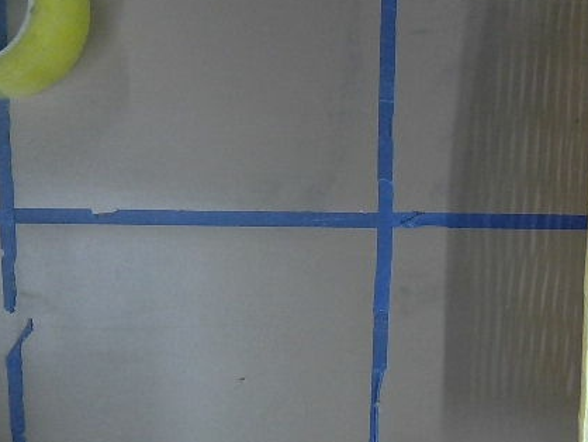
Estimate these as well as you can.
<question>How far back from the lens is point (x=569, y=148) in m? A rough figure will do. Answer in JSON.</question>
<answer>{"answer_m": 0.41}</answer>
<question>How much distance separates the camera from point (x=68, y=28) in m? A rough figure will do. Answer in JSON.</question>
<answer>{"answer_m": 0.39}</answer>
<question>How far does point (x=68, y=97) lie from the point of view of this shot in m? A rough figure will do. Answer in JSON.</question>
<answer>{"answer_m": 0.43}</answer>
